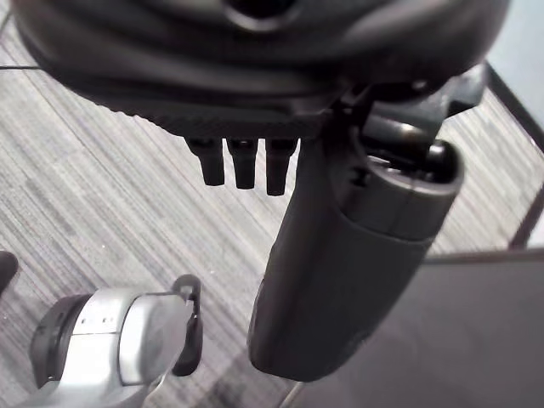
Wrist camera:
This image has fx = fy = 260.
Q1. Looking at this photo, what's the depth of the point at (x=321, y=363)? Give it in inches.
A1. 4.2

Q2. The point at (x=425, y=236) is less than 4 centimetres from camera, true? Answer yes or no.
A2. No

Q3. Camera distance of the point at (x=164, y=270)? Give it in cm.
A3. 61.9

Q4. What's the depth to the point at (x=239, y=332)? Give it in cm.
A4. 64.1

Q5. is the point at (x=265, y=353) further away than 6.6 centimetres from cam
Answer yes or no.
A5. Yes

